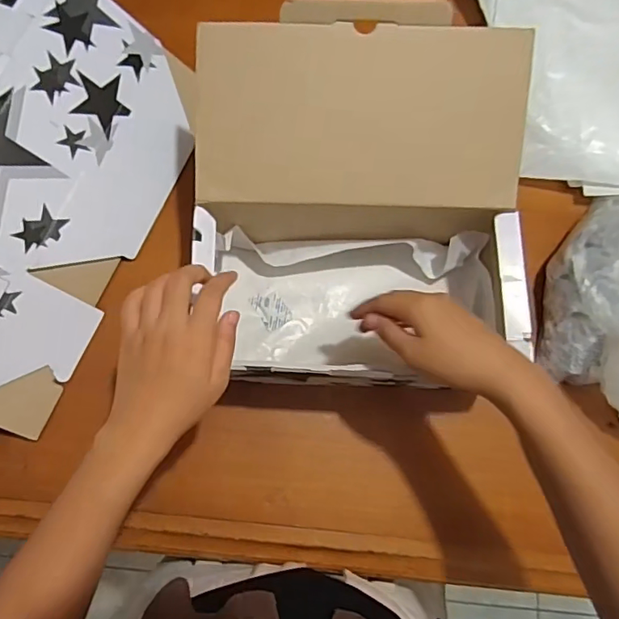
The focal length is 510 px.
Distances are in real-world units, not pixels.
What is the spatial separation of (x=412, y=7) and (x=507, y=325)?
271 millimetres

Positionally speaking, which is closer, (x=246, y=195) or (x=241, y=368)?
(x=241, y=368)

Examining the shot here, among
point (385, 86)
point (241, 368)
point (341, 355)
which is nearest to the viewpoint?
point (241, 368)

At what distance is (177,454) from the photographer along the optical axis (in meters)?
0.487

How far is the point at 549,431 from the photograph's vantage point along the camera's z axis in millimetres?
341

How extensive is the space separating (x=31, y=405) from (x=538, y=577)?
0.511 metres

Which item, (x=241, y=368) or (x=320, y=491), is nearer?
(x=241, y=368)

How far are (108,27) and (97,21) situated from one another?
0.037 feet

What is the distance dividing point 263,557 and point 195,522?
7.3cm

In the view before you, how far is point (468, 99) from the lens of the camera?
0.458 metres

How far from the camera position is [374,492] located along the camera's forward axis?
495mm

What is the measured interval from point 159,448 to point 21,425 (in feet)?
0.725

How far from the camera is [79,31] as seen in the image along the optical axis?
0.487 m

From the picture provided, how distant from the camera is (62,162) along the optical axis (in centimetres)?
48.2

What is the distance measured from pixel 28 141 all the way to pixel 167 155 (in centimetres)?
13.7

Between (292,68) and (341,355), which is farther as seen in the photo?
(341,355)

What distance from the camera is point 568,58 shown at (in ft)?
2.005

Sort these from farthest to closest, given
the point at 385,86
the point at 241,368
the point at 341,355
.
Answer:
the point at 341,355 > the point at 385,86 > the point at 241,368

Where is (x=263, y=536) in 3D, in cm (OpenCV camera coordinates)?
(-4.8, 22.0, 48.1)

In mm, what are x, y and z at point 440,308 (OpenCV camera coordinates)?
(93, 1, 387)

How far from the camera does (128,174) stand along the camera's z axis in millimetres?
521

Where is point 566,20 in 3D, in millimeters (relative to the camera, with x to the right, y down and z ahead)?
(283, -321, 621)

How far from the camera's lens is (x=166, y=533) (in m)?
0.467
